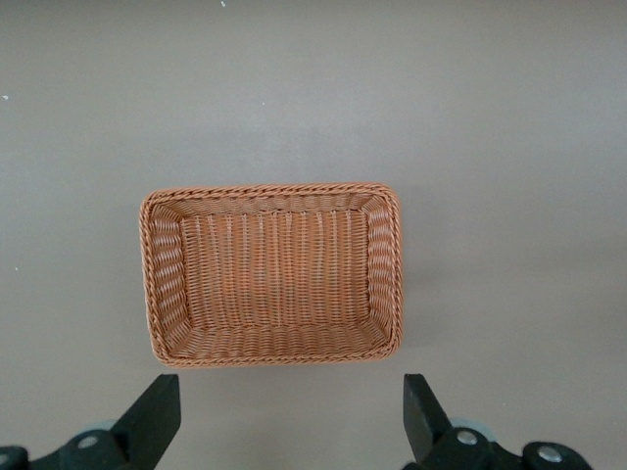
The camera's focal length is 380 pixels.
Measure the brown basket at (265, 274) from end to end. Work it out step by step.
Physical size: about 33.9 cm
Edge pixels: (144, 279), (400, 269)
Size in the image = sqrt((400 - 144)^2 + (279 - 269)^2) = 256 px
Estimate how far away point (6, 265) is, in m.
0.55
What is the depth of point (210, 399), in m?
0.58
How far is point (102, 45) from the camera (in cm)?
52.3
